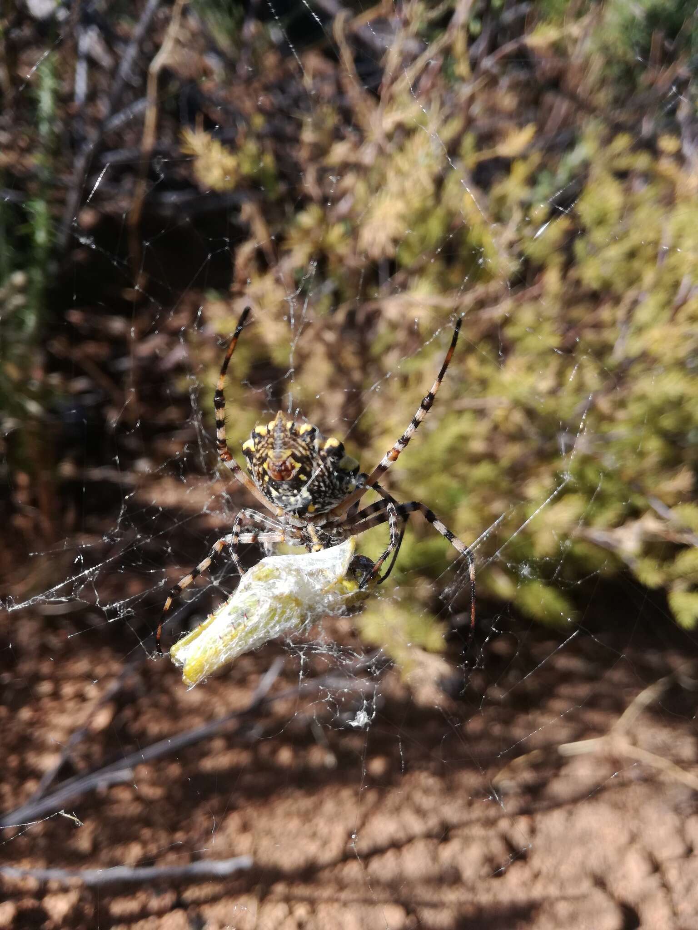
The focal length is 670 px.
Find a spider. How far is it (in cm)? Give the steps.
Pixel: (315, 488)
Edge pixels: (234, 474), (471, 552)
Size in pixels = √((471 - 234)² + (552 - 474)²) = 250 px
Actual size ≈ 4.0 cm
Distance = focal length × actual size / size in pixels = 670 × 4.0 / 250 = 10.7 cm
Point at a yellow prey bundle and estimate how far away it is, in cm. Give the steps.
Pixel: (270, 608)
Edge pixels: (175, 664), (354, 551)
Size in pixels = √((354 - 175)² + (664 - 551)²) = 212 px
Actual size ≈ 2.7 cm
Distance = focal length × actual size / size in pixels = 670 × 2.7 / 212 = 8.5 cm
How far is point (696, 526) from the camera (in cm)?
13.7
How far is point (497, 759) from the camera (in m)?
0.144
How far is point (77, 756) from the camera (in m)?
0.139
